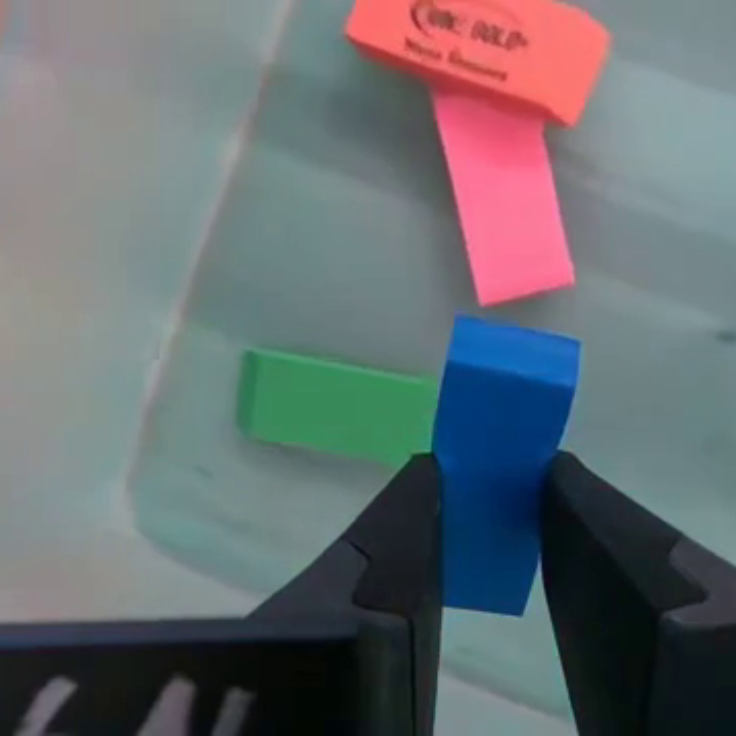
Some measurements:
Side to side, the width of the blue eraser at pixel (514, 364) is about 16mm.
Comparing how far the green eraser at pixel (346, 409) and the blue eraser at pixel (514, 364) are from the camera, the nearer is the blue eraser.
